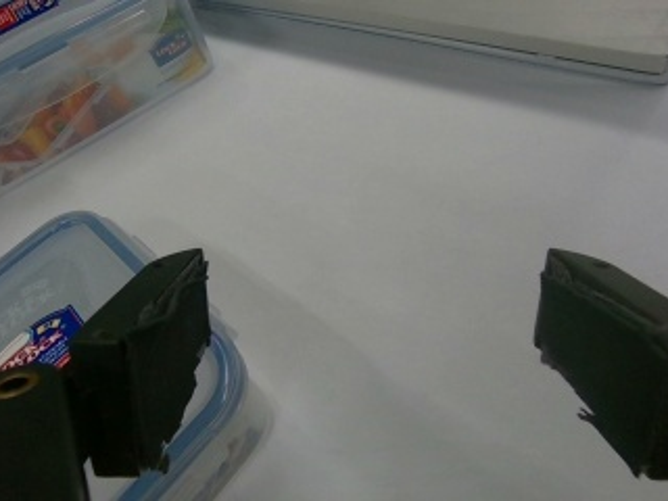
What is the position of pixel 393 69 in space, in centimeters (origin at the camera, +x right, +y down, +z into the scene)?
(3.6, -11.0, 27.7)

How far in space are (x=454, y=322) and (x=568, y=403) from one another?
0.154ft

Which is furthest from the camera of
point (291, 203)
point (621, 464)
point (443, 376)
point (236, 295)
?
point (291, 203)

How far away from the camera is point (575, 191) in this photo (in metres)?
0.198

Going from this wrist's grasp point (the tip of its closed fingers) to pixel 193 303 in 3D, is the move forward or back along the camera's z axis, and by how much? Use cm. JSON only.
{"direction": "back", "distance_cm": 2.7}

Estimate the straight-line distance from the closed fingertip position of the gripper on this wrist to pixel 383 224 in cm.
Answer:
10.2

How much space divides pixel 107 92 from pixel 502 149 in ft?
0.791

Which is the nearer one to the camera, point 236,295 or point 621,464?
point 621,464

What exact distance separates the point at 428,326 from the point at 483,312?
2.2cm

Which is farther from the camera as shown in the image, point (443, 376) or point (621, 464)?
point (443, 376)

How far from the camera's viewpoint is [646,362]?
66mm

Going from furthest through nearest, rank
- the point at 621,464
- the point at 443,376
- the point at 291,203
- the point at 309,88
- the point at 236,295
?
the point at 309,88
the point at 291,203
the point at 236,295
the point at 443,376
the point at 621,464

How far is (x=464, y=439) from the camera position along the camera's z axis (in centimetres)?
15.2

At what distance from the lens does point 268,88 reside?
11.62 inches

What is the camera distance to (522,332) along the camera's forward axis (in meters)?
0.168

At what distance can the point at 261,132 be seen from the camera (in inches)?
10.64

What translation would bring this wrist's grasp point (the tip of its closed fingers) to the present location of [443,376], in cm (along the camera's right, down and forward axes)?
(3.1, 4.0, 5.3)

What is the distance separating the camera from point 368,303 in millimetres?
189

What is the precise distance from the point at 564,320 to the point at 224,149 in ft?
0.744

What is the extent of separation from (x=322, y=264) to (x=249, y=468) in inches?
3.47

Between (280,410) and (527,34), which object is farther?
(527,34)

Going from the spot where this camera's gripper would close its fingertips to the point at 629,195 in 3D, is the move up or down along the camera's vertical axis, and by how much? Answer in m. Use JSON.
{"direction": "up", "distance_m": 0.030}

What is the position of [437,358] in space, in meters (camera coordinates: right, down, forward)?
(0.039, 0.040, 0.169)

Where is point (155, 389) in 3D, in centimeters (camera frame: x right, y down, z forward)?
(-2.8, 2.2, 7.1)

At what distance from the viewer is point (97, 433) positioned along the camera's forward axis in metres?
0.067

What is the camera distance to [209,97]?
0.305m

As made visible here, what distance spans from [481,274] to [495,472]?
74mm
